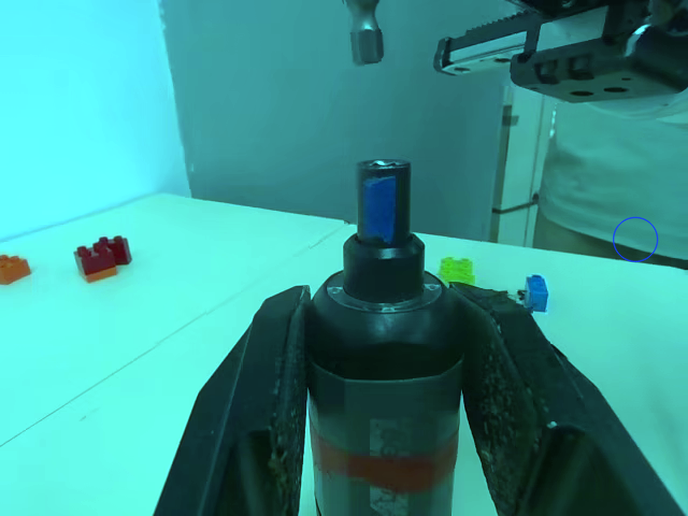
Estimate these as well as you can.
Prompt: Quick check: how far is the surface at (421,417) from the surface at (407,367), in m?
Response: Estimated: 0.012 metres.

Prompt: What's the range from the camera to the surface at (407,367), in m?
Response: 0.077 metres.

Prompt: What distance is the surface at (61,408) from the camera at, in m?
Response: The depth is 0.270 metres.

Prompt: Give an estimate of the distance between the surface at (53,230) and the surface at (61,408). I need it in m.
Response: Straight line: 0.419 metres.

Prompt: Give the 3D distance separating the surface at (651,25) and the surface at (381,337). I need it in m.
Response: Somewhere around 0.090 metres.

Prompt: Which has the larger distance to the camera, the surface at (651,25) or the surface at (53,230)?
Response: The farther one is the surface at (53,230).

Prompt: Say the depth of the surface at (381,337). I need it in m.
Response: About 0.076 metres from the camera.

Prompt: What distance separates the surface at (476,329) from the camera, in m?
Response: It's roughly 0.080 metres from the lens.

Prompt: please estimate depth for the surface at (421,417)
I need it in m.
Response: 0.081 metres from the camera.

